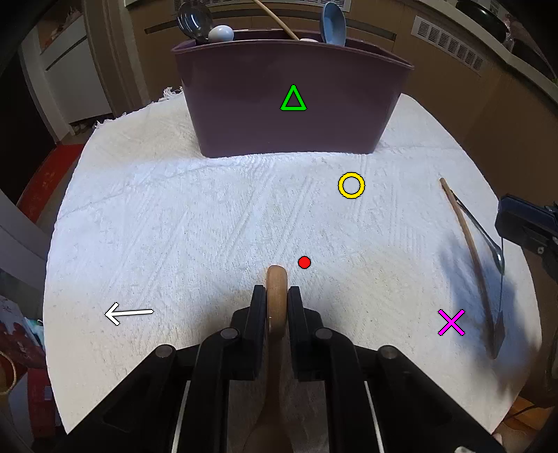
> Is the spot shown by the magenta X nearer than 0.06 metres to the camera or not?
No.
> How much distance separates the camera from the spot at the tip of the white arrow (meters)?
0.111 metres.
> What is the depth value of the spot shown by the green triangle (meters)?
0.137 metres.
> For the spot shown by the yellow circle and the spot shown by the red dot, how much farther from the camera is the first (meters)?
0.034 metres.
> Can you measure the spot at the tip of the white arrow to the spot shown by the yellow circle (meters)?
0.221 metres.
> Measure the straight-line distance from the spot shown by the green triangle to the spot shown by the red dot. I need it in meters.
0.122 metres.
